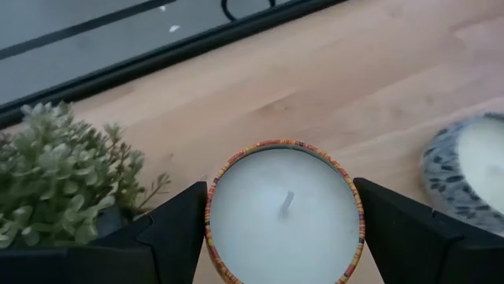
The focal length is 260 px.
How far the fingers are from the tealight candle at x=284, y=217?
0.017 m
